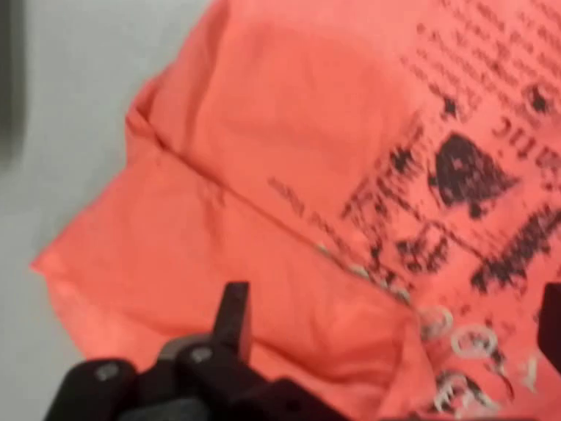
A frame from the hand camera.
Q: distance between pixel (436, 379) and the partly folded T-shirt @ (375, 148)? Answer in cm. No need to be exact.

15 cm

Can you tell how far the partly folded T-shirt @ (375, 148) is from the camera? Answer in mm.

309 mm

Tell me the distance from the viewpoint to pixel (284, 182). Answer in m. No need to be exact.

0.33 m

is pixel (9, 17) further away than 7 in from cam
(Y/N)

Y

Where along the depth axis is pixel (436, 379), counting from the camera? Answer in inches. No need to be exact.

13 in

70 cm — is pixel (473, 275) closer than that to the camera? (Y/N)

Y

